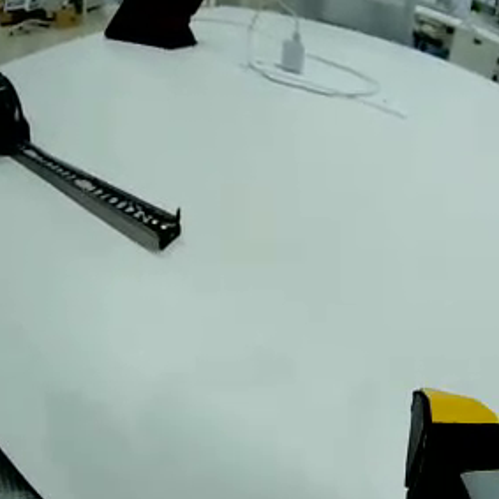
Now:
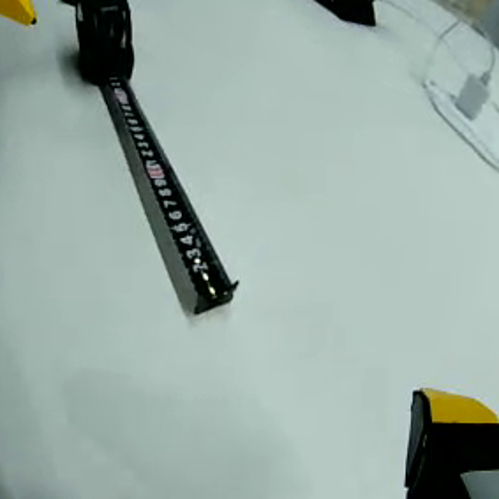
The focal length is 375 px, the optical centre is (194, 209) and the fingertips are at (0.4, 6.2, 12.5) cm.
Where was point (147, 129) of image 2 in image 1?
[63, 164]
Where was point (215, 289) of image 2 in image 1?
[165, 225]
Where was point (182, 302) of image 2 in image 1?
[146, 247]
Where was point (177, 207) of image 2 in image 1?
[111, 196]
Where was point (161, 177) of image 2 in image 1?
[90, 185]
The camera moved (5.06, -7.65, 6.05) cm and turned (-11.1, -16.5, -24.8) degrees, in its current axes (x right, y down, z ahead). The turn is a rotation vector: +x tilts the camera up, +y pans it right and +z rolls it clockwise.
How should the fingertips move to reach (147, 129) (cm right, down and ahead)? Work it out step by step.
Same point in image 1: (63, 164)
Lens distortion: too large to triangulate
Estimated depth ≈ 28.5 cm
Right of the camera ≈ -3.7 cm
Down from the camera ≈ -6.2 cm
From the fingertips = (right, down, depth) - fingertips = (-3.7, -6.2, 28.5) - (0.4, 6.2, 12.5) = (-4.1, -12.4, 16.0) cm
Is that point where the fingertips would close? no
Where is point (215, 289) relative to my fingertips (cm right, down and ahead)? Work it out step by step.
Same point in image 1: (165, 225)
Lens distortion: small
Without the rotation = (165, 225) rotated by (11.1, 16.5, 24.8) degrees = (283, 163)
Shift in y = 163 - 289 = -126 px
Pixels from centre = 163 - 209 = -46 px
Depth = (focal length × move down - pixels from centre × move ahead) / shift = (375 × (-7.65) - (-46) × 6.05) / (-126) = (-2868.75 - (-278.3)) / (-126) = -2590.45 / (-126) = 20.6 cm
Right of the camera = (x - centre x) × depth / focal length = (215 - 194) × 20.6 / 375 = 1.2 cm
Down from the camera = (y - centre y) × depth / focal length = (289 - 209) × 20.6 / 375 = 4.4 cm
From the fingertips = (right, down, depth) - fingertips = (1.2, 4.4, 20.6) - (0.4, 6.2, 12.5) = (0.8, -1.8, 8.1) cm
Is that point where the fingertips would close? no
